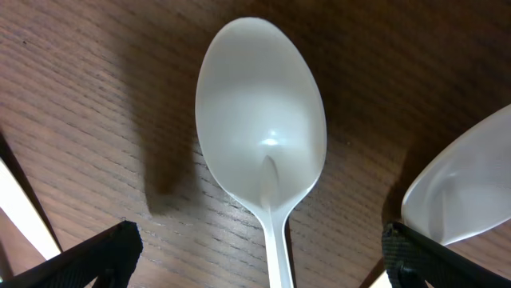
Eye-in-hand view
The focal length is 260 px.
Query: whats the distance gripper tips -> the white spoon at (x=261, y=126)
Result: ~0.042 m.
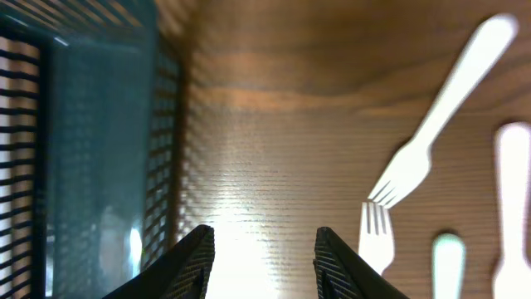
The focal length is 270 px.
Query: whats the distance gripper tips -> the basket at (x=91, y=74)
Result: ~0.203 m.
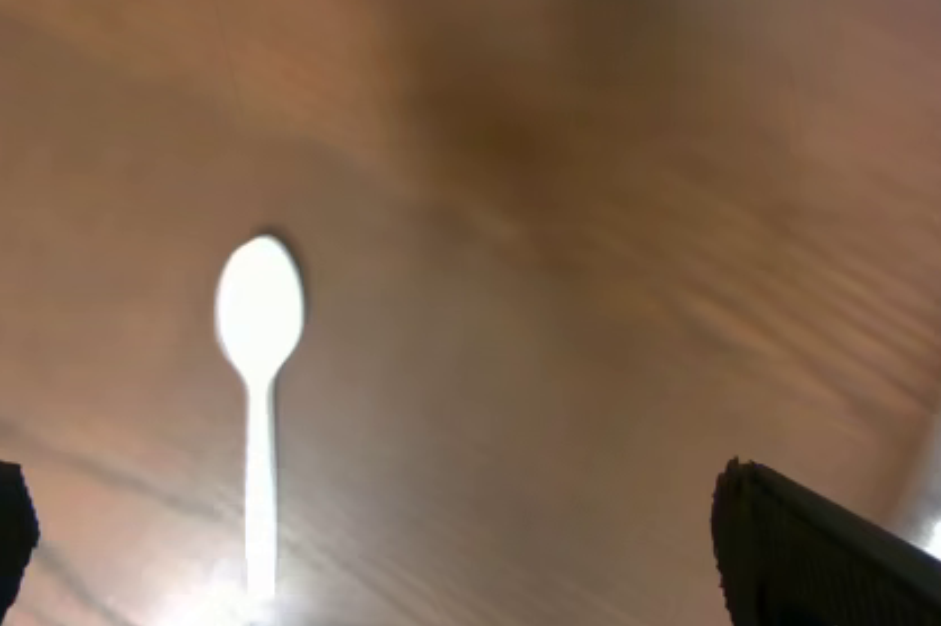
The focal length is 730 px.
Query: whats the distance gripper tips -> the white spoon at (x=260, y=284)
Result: ~0.264 m.
